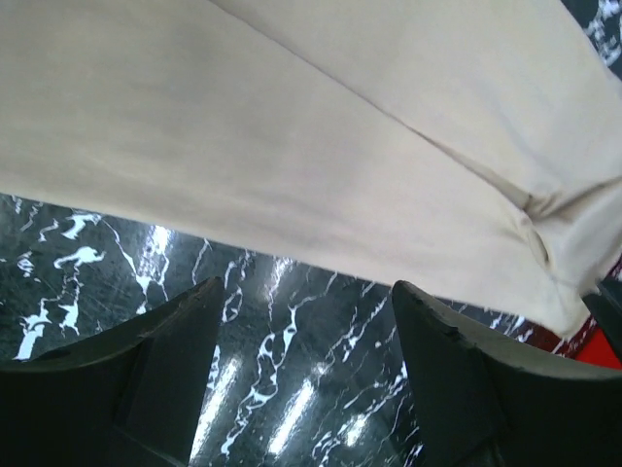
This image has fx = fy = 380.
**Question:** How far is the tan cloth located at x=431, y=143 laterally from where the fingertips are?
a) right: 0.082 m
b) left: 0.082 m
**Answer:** a

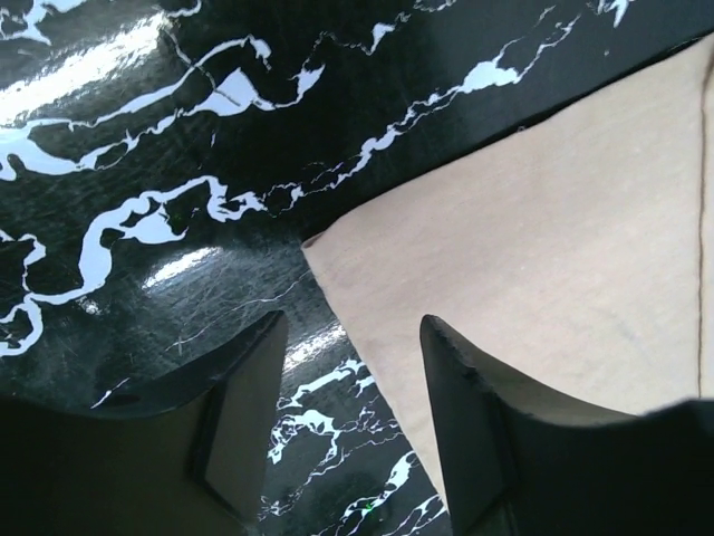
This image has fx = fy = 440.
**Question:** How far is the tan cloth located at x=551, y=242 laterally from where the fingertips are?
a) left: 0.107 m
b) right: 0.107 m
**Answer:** b

